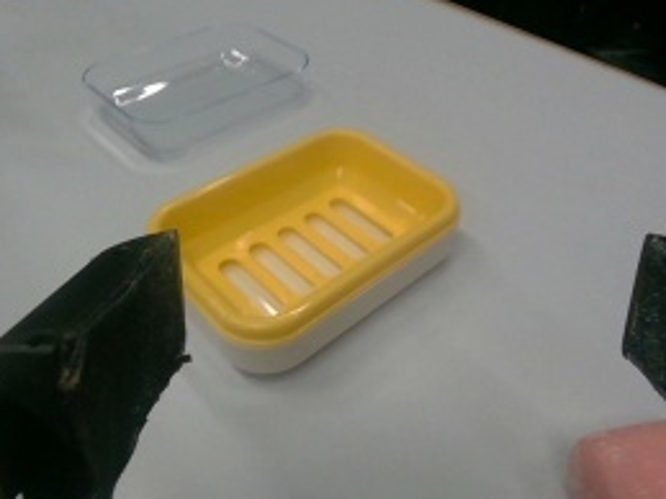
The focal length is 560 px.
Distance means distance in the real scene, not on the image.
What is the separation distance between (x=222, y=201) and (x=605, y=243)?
0.201 meters

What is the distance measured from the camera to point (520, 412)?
0.223 meters

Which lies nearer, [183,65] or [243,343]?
[243,343]

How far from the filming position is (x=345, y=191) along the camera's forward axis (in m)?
0.300

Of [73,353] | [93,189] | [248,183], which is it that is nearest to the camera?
[73,353]

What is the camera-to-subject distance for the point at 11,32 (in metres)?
0.460

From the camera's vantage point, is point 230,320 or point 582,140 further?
point 582,140

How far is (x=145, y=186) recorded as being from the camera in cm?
32.1

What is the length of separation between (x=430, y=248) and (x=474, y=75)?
0.226 metres

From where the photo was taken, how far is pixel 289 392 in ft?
0.749

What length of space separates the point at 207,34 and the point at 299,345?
33.0 centimetres

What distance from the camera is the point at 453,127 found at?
1.215 ft

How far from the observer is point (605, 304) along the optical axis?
0.264 meters

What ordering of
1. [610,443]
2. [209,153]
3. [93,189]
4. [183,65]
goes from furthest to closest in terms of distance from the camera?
[183,65] → [209,153] → [93,189] → [610,443]

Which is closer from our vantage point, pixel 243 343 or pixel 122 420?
pixel 122 420

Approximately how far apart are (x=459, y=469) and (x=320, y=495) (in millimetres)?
52

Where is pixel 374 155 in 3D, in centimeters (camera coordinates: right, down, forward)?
(2.2, -4.9, 29.3)

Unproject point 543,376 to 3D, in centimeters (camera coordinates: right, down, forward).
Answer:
(8.9, 5.4, 23.5)

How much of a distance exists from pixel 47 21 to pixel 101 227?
0.930ft

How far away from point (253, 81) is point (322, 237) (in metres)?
0.182

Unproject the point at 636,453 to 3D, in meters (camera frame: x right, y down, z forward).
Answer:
(0.100, 0.067, 0.182)

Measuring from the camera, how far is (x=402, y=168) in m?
0.282

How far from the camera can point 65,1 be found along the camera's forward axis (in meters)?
0.510
